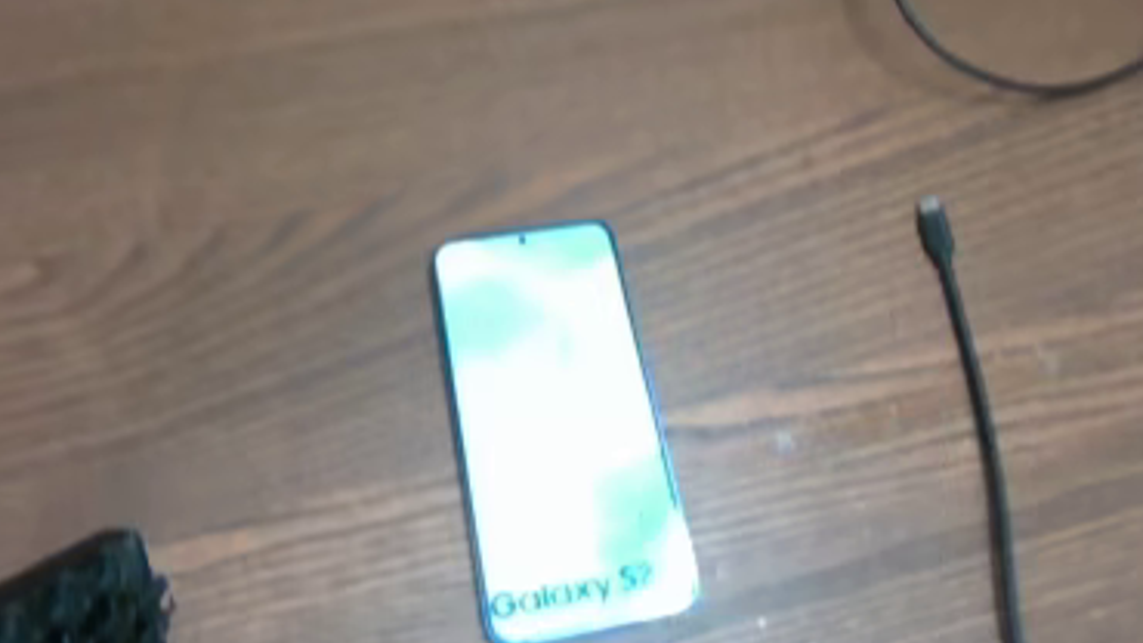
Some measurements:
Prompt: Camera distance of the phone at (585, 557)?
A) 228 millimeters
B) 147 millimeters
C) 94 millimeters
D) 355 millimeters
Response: D)

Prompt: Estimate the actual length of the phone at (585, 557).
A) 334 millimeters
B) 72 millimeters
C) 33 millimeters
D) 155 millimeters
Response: D)

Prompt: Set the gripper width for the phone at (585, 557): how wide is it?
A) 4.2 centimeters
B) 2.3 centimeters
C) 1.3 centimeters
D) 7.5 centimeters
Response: D)

